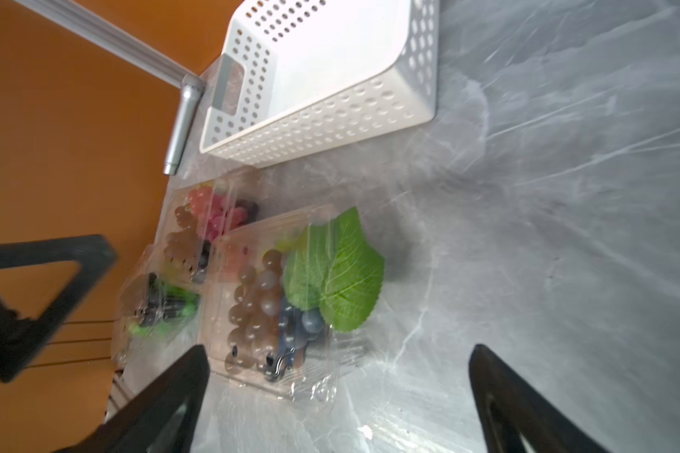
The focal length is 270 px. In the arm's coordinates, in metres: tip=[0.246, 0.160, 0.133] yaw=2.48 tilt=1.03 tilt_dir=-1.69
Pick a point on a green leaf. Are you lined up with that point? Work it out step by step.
Green leaf: at (336, 271)
Where the gripper would land if lowered vertically: (459, 339)
Gap right in the image ≈ -0.061 m
Gap up in the image ≈ 0.041 m
Image right, in the arm's axes = (cos(yaw), sin(yaw)) = (cos(2.48), sin(2.48)) = (-0.789, 0.614)
Image up, in the arm's axes = (-sin(yaw), cos(yaw)) = (-0.614, -0.789)
Move = gap right · image right + gap up · image up = -0.061 · (-0.789, 0.614) + 0.041 · (-0.614, -0.789) = (0.023, -0.070) m
New position = tip + move = (0.246, 0.160) + (0.023, -0.070) = (0.269, 0.090) m
Length of the move = √(0.023² + (-0.070)²) = 0.074 m
Lined up (within 0.02 m)? 0.074 ≥ 0.02, so no
